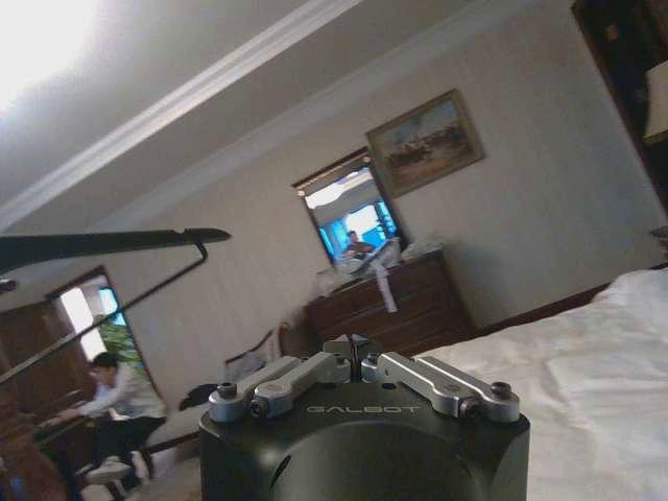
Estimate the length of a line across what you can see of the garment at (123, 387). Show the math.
Real span ≈ 42.3 cm
Edges: (122, 413), (124, 364)
Span in the image = √((124 − 122)² + (413 − 364)²) = 49 px
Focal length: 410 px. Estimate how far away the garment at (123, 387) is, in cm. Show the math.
Depth = focal length × real span / span in the image = 410 × 42.3 / 49 = 353.9 cm
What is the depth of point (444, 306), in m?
3.063
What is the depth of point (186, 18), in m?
2.199
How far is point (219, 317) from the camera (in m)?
4.146
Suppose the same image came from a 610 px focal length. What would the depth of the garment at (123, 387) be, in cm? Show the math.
Depth = focal length × real span / span in the image = 610 × 42.3 / 49 = 526.6 cm
